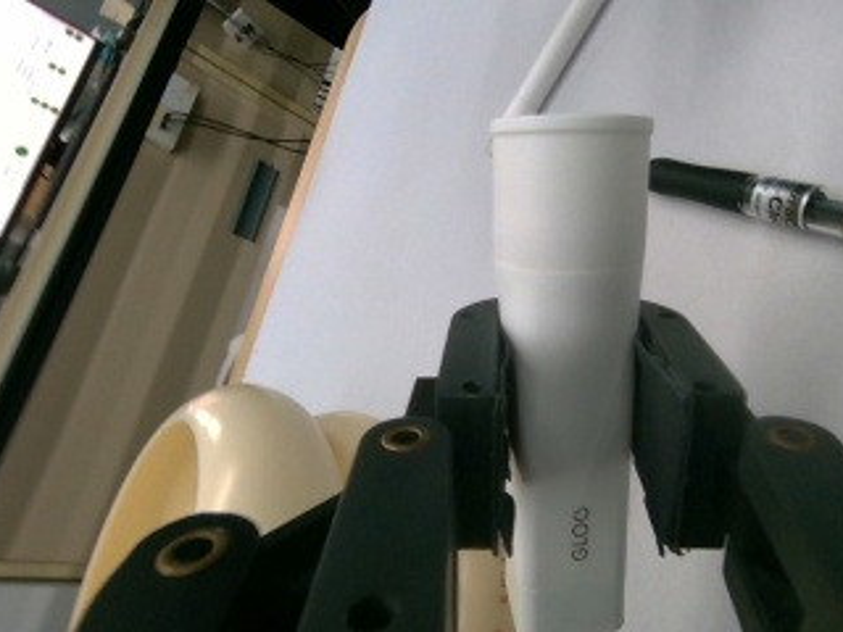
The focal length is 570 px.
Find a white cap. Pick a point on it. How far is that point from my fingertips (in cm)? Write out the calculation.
Where the fingertips would meet: at (553, 354), depth: about 11.4 cm
White cap: at (572, 196), depth: about 7.9 cm
Ahead = object depth - fingertip depth = 7.9 - 11.4 = -3.5 cm
Right of the fingertips: about 0.0 cm
Down from the fingertips: about -2.4 cm
Distance = sqrt(ahead^2 + right^2 + down^2) = sqrt((-3.5)^2 + 0.0^2 + (-2.4)^2) = 4.2 cm
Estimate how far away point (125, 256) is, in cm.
124.7
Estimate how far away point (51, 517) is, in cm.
113.7
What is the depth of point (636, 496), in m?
0.163
